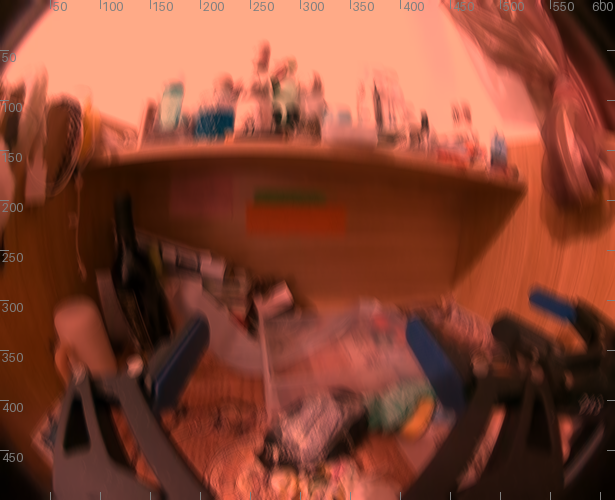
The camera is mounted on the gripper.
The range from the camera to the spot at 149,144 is 239 millimeters.
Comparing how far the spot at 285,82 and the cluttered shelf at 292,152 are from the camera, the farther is the spot at 285,82.
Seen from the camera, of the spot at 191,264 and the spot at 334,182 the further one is the spot at 334,182.
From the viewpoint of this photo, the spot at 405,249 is 518 millimeters away.
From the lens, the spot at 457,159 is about 269 millimeters away.
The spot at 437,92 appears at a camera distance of 448 millimeters.
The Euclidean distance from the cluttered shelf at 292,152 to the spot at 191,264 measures 234 millimeters.
